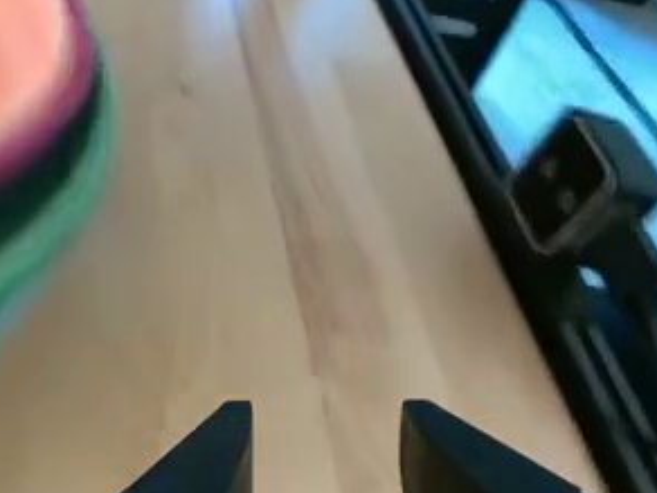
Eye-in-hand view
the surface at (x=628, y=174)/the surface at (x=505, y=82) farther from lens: The surface at (x=505, y=82)
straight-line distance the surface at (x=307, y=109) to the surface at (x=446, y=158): 0.07 m
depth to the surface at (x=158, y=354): 0.22 m
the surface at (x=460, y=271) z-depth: 0.30 m
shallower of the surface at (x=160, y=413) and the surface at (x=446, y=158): The surface at (x=160, y=413)
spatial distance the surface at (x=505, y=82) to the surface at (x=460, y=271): 2.15 m
